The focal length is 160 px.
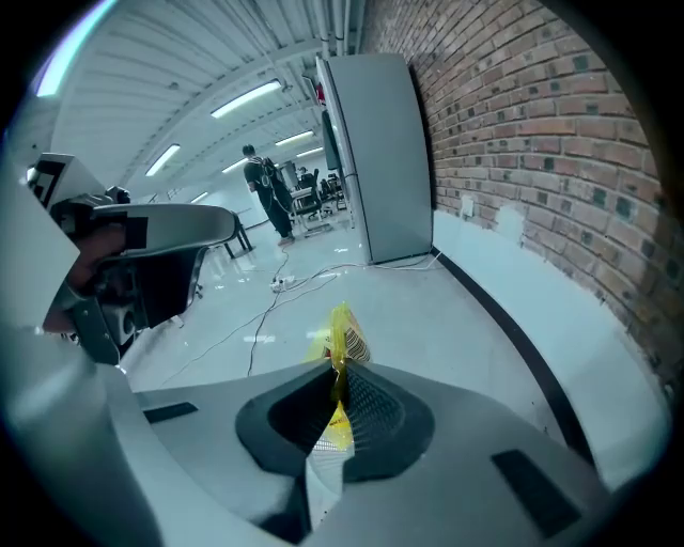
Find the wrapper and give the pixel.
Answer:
(343,340)

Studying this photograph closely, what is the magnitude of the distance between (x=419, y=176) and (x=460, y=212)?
0.359 metres

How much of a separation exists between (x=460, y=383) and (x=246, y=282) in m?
1.913

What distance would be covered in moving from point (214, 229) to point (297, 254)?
1927mm

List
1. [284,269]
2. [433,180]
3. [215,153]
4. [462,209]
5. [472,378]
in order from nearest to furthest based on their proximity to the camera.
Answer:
1. [472,378]
2. [462,209]
3. [433,180]
4. [284,269]
5. [215,153]

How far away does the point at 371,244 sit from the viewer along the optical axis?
45.72 inches

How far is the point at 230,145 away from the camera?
3069mm

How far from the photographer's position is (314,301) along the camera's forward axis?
3.458ft

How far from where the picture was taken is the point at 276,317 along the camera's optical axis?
1.000 m

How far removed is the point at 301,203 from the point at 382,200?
1.994m

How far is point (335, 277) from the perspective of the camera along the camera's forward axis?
4.133 ft

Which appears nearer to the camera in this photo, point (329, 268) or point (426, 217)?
point (426, 217)

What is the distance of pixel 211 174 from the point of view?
3.600 m

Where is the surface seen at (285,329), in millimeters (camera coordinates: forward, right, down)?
(889, -324, 287)

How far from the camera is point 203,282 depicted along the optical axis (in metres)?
2.082

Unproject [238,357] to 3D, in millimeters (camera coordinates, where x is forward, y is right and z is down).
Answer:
(767, -578, 433)

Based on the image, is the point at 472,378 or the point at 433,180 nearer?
the point at 472,378

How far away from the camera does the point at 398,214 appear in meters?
1.047
